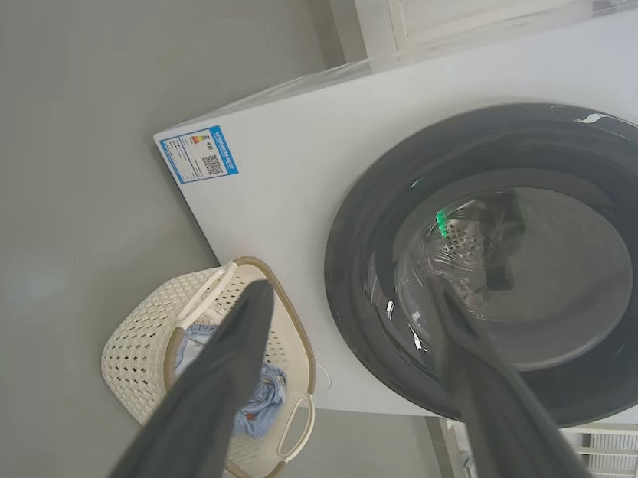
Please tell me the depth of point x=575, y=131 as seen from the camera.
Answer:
About 330 mm
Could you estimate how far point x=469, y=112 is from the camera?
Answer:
About 355 mm
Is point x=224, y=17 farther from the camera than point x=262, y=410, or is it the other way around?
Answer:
Point x=224, y=17
